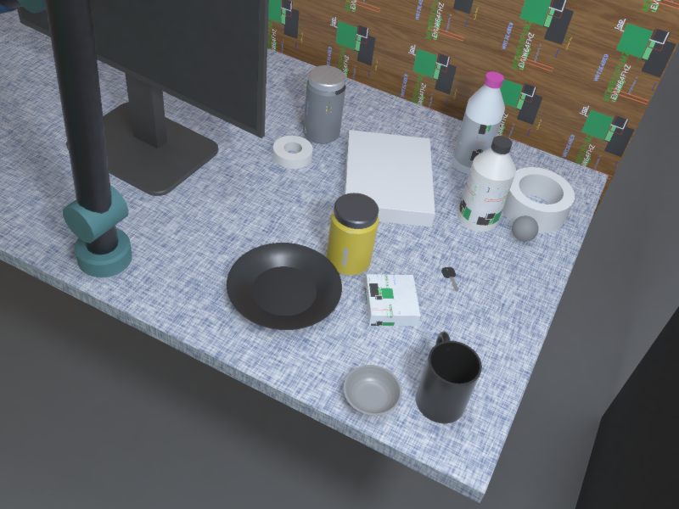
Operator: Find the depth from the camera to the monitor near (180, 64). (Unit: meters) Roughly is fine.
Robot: roughly 1.1 m
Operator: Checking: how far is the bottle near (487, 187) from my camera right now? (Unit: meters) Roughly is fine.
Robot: roughly 1.1 m
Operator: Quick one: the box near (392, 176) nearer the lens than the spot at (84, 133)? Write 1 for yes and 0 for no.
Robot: 0
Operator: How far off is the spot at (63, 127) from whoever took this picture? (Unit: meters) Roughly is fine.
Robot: roughly 1.3 m
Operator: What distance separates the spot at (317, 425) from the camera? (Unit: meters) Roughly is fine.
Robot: roughly 1.7 m
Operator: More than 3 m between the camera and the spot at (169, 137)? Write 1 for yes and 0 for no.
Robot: 0
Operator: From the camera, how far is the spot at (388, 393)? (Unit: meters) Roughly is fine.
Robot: roughly 1.0 m
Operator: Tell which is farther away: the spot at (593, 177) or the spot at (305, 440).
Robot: the spot at (305, 440)
